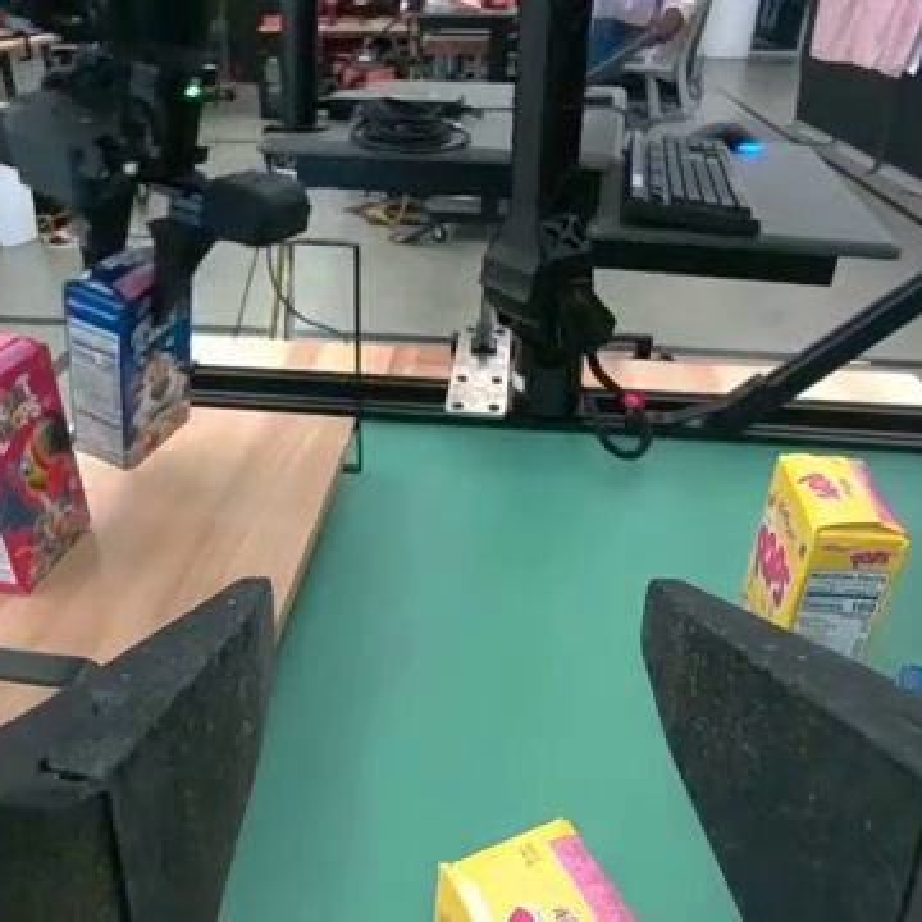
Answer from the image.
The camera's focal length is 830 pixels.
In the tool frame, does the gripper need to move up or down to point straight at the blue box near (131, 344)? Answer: Down.
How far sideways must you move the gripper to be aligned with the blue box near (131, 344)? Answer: 15.7 cm to the left.
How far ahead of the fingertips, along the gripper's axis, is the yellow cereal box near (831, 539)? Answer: 24.8 cm.
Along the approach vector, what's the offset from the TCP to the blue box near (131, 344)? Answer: 37.3 cm.
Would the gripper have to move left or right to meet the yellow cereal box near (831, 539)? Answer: Right.
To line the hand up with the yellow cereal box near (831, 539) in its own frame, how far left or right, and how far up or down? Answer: 19.2 cm to the right, 10.4 cm down.
